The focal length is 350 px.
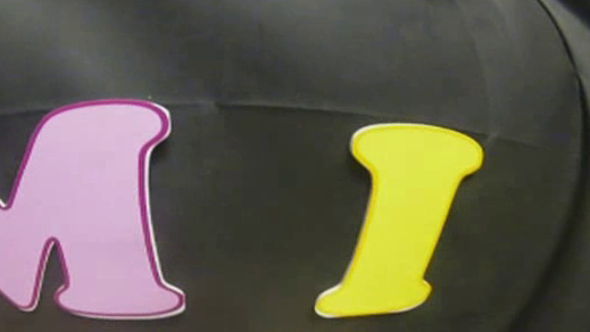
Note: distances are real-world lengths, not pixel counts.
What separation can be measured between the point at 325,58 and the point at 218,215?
212mm

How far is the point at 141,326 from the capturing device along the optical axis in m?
0.339

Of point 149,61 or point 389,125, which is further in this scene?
point 389,125

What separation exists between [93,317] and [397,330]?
1.420ft

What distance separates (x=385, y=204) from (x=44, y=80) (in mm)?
375

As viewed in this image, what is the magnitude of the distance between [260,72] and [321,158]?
11.0cm

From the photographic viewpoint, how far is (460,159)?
0.390 m

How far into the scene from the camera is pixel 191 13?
278 millimetres

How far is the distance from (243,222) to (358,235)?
5.26 inches

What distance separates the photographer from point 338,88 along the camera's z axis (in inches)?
13.07

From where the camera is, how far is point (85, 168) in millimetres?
279

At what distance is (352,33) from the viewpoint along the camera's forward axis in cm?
32.3

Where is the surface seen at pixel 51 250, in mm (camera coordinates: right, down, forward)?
(-253, 90, 285)

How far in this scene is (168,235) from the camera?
32.1 centimetres

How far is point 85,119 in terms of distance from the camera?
270 mm

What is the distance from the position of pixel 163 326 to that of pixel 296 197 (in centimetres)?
23.7

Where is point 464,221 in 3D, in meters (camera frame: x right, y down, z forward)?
(0.239, 0.060, 0.419)

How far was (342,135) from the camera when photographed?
345 mm

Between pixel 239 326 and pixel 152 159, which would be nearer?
pixel 152 159

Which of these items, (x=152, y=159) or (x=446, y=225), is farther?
(x=446, y=225)

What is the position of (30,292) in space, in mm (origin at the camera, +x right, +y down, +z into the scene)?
(-305, 154, 286)
